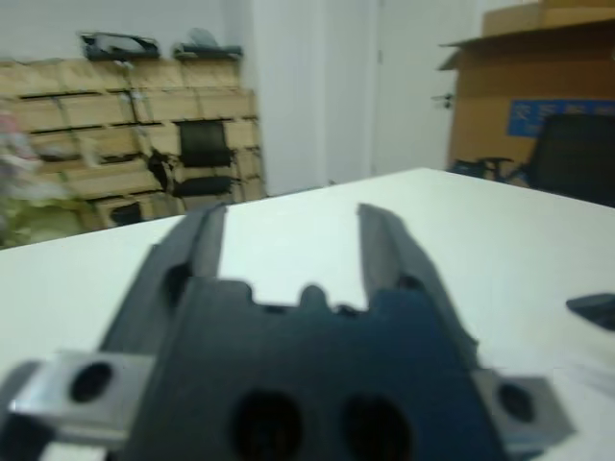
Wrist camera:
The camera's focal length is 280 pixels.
Of the spot at (349, 69) and the spot at (32, 67), the one in front from the camera's view is the spot at (32, 67).
The image puts the spot at (542, 279) at a depth of thirty-six centimetres.
The z-distance from the camera to the spot at (202, 181) is two hundred twenty-four centimetres.
The estimated depth of the spot at (206, 123) from the camera is two hundred twenty-five centimetres.
With the spot at (289, 235) set to zero depth, the spot at (64, 20) sits at one hundred sixty-one centimetres.
